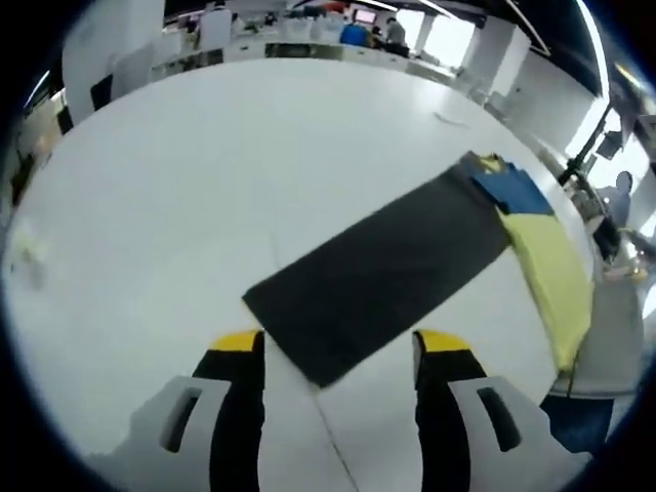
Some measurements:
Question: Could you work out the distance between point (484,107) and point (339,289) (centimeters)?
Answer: Just about 419.4cm.

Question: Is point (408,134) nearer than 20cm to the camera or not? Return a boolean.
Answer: false

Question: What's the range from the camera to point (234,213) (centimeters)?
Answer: Close to 18.8cm.

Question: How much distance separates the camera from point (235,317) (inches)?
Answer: That's 5.4in.

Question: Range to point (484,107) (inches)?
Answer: That's 101.0in.

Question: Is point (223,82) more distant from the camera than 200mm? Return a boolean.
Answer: true

